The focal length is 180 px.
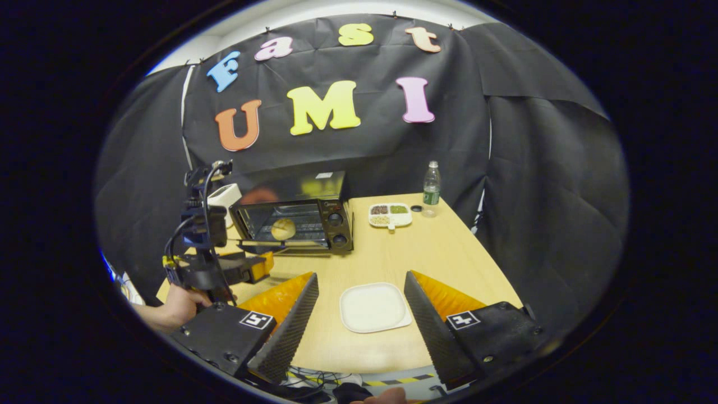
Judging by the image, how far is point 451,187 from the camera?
91.7cm

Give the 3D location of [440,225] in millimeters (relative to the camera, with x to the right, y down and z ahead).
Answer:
(271, 74, 556)

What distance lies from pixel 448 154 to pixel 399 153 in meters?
0.276

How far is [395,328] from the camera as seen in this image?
0.895 feet

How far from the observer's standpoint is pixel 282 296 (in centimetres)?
10.0

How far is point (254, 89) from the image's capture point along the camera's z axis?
2.147 feet

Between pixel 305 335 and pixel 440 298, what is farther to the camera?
pixel 305 335

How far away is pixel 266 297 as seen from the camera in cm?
9.5

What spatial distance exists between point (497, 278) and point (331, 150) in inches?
35.34

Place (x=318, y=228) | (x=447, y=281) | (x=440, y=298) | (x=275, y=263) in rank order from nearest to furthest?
(x=440, y=298) → (x=447, y=281) → (x=275, y=263) → (x=318, y=228)

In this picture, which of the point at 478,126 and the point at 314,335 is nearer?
the point at 314,335

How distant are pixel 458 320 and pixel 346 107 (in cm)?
95.3

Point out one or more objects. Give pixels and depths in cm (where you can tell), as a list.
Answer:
- divided snack tray [390,214]: 62.6 cm
- electric oven [297,215]: 63.1 cm
- light wooden table [449,264]: 40.8 cm
- water bottle [431,188]
- white plate [375,307]: 32.5 cm

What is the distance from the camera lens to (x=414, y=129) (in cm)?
79.6

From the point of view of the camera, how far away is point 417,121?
77.6 cm

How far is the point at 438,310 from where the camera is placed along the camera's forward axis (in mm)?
81

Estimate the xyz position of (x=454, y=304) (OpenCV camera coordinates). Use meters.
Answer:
(0.058, 0.068, 0.083)

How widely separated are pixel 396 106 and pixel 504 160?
63.6 cm
